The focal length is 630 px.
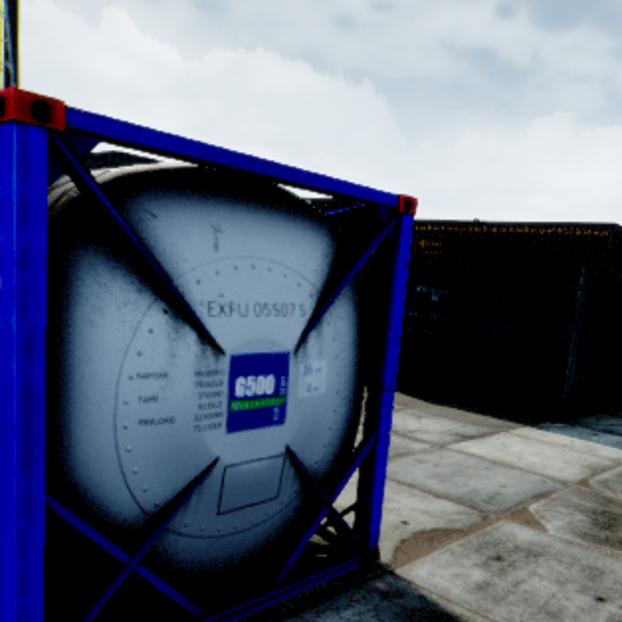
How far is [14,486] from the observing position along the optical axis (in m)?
3.09

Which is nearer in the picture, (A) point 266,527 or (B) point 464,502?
(A) point 266,527

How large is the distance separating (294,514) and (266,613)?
723 mm

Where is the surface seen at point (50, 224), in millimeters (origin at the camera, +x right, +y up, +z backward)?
(-1313, 409, -3440)

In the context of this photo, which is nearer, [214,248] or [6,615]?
[6,615]

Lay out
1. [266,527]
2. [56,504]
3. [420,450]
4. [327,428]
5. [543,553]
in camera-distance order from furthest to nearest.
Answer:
[420,450] > [543,553] > [327,428] > [266,527] > [56,504]

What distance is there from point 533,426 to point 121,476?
931 cm

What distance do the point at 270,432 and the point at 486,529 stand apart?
3079 millimetres

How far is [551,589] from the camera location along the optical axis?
4.83 m

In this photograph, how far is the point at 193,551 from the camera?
398 centimetres

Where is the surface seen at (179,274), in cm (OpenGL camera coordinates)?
(-73, 18, -374)

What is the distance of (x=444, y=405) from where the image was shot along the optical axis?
1268 cm

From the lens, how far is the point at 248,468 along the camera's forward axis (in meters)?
4.09

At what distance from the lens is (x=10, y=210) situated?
10.0 feet

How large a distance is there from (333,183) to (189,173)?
0.99 meters

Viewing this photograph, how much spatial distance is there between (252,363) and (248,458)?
2.06 feet

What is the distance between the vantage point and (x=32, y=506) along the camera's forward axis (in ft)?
10.3

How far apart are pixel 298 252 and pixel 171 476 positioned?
1.69 m

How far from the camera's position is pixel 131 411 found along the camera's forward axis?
11.7ft

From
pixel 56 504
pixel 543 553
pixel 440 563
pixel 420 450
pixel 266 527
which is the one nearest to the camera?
pixel 56 504

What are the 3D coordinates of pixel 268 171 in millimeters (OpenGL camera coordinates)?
(-240, 812, -4008)

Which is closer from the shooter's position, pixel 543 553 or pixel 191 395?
pixel 191 395

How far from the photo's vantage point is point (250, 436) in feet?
13.4
